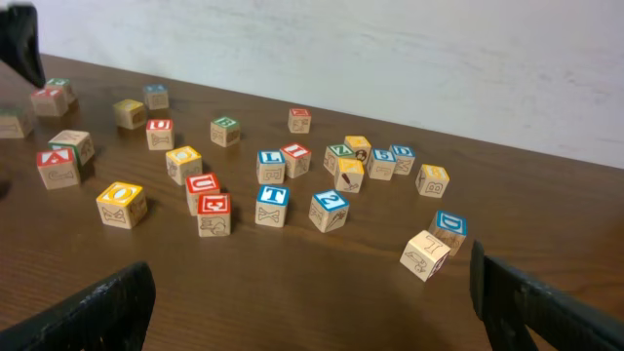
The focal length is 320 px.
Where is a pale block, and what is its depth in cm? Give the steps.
Position in the image: (271, 201)
Endpoints: (268, 225), (274, 186)
Size in pixels = sqrt((274 - 268)^2 + (225 - 186)^2) = 39 px
Actual size: about 4.1 cm
Distance from the camera = focal length * actual size / size in pixels = 320 * 4.1 / 39 = 33.6 cm
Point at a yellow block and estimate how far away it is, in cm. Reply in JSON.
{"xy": [118, 195], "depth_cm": 29.0}
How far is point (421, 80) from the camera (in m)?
0.549
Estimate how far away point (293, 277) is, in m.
0.279
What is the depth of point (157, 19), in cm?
56.8
